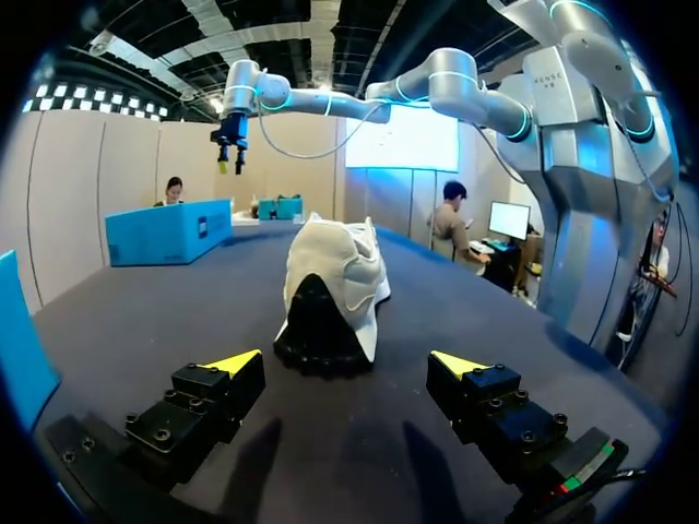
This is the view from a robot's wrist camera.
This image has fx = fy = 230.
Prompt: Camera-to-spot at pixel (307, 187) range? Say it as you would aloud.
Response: Ninety-four inches

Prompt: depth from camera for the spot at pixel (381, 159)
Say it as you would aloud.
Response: Seventy-five inches

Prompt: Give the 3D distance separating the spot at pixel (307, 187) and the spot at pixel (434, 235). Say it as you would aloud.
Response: Fifty-five inches

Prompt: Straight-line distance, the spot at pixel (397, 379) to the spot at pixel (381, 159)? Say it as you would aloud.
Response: Eighty-one inches

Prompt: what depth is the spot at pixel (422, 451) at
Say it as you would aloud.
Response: Four inches

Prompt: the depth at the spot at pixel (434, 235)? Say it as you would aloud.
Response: Seventy-seven inches

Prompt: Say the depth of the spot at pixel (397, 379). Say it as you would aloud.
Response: Seven inches

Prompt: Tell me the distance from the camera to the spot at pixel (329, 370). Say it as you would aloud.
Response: Seven inches

